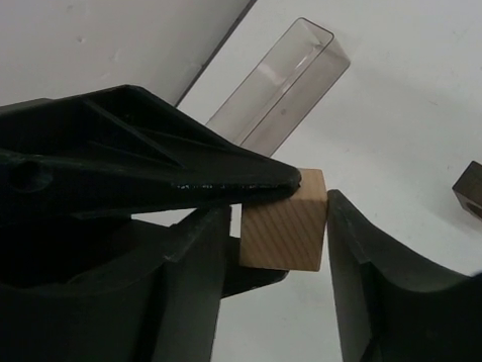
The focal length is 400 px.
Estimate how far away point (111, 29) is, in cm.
65.1
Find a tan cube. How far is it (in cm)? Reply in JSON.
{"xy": [282, 233], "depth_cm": 13.9}
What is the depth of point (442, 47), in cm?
48.2
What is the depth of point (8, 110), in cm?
11.8
